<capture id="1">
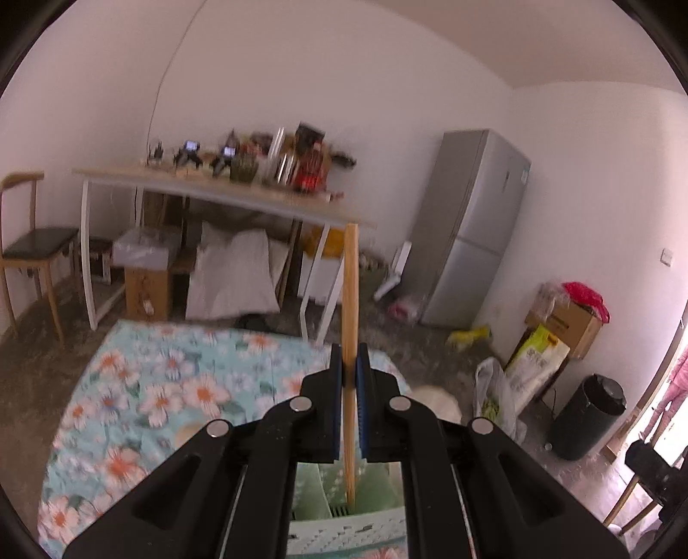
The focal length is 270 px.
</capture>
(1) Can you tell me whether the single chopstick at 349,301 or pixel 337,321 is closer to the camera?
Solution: single chopstick at 349,301
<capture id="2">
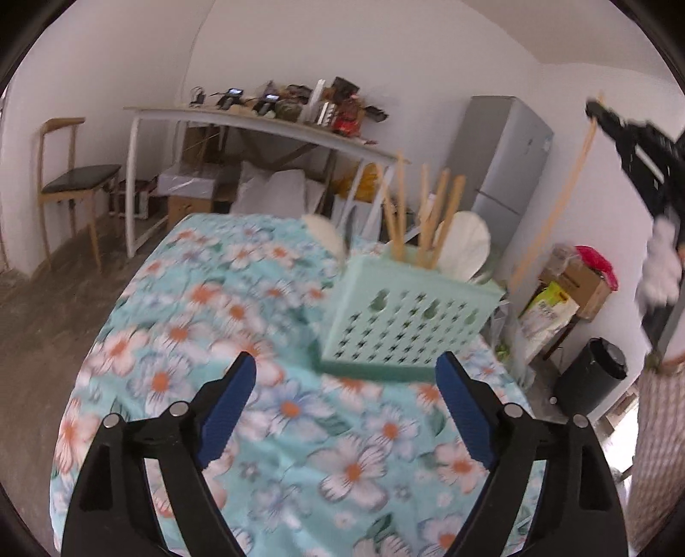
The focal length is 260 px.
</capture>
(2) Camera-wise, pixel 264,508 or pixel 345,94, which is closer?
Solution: pixel 264,508
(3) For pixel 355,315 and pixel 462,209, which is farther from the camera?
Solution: pixel 462,209
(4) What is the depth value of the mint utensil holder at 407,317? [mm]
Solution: 244
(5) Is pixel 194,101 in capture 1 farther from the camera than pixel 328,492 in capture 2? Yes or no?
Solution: Yes.
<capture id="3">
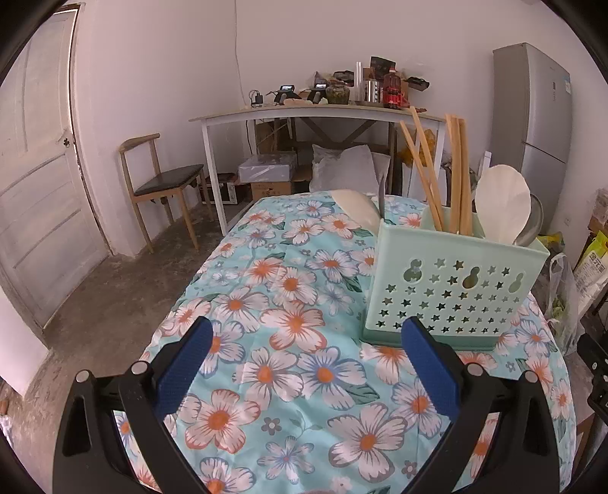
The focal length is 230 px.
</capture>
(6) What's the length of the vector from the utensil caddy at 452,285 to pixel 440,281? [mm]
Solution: 13
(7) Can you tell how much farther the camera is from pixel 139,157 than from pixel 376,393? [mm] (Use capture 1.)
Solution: 1353
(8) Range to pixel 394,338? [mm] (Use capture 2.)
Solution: 256
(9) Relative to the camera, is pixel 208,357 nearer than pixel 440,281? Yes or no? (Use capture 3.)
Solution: No.
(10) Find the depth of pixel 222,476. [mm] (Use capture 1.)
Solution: 53
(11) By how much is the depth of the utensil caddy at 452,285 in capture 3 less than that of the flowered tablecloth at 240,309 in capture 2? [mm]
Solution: 99
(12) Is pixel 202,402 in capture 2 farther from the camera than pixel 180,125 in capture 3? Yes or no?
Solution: No.
